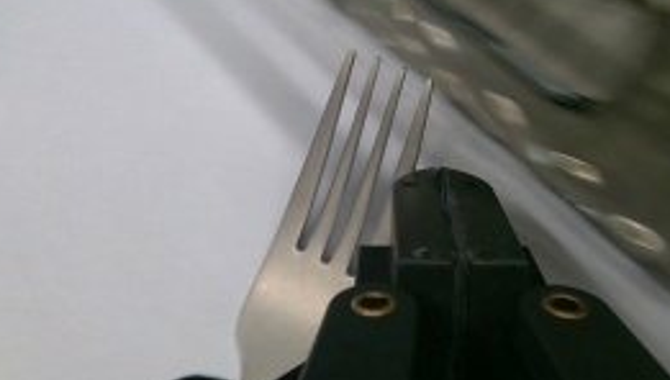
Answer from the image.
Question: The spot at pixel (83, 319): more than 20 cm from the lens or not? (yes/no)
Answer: no

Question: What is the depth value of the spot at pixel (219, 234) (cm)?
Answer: Roughly 12.4 cm.

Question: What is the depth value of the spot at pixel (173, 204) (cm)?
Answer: Estimated at 12.9 cm.

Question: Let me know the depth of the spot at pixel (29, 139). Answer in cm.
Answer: About 14.3 cm.

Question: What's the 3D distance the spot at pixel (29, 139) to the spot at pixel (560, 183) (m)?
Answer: Close to 0.125 m.

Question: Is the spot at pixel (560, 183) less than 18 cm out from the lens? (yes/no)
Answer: yes

